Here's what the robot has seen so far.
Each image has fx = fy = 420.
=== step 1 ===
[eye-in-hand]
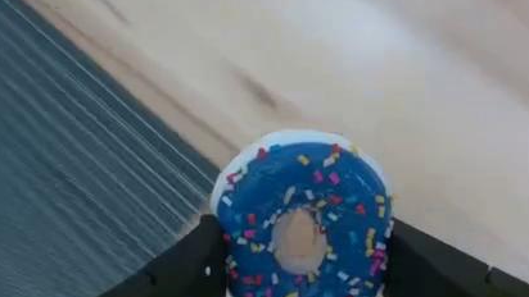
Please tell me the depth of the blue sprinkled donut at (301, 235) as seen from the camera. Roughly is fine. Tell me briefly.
10 cm or so.

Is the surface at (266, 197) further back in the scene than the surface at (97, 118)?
No.

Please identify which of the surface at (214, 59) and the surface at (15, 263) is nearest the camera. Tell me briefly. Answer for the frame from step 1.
It's the surface at (214, 59).

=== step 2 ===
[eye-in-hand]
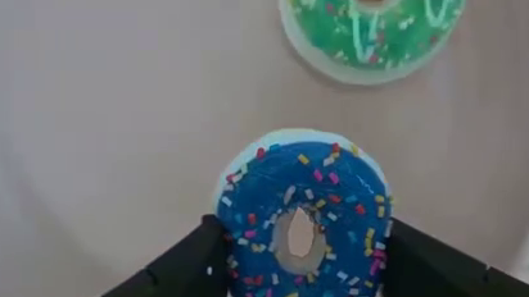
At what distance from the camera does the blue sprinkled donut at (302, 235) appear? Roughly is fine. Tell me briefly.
12 cm from the camera.

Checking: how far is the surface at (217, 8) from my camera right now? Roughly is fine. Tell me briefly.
I'd say 13 cm.

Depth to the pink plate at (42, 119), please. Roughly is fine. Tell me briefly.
Around 14 cm.

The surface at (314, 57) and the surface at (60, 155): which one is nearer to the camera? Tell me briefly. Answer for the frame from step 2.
It looks like the surface at (314, 57) is nearer.

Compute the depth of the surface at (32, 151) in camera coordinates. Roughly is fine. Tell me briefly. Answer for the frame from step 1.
Approximately 19 cm.

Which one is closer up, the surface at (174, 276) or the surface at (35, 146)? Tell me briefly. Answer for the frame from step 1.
The surface at (174, 276), it seems.

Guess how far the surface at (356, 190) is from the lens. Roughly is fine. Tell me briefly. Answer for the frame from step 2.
9 cm from the camera.

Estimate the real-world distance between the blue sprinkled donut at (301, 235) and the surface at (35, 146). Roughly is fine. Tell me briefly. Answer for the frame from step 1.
Somewhere around 15 cm.

